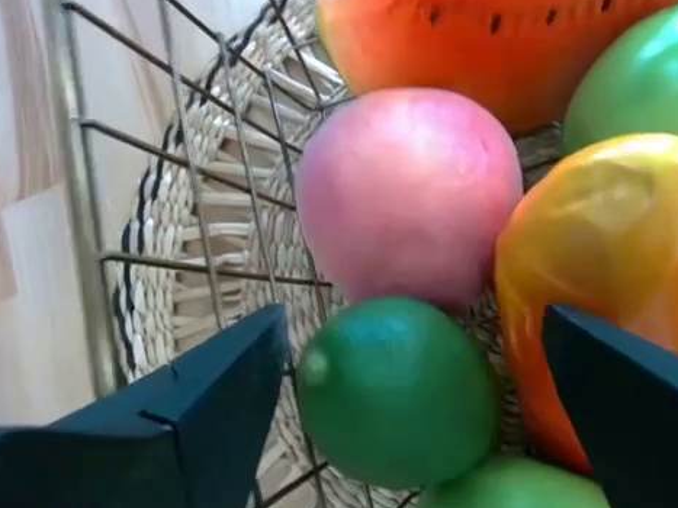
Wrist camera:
the spot at pixel (375, 450) observed depth (m): 0.120
the spot at pixel (298, 115) camera range (m): 0.234
the spot at pixel (323, 405) range from camera (m): 0.122
measured depth of the spot at pixel (609, 309) (m): 0.101
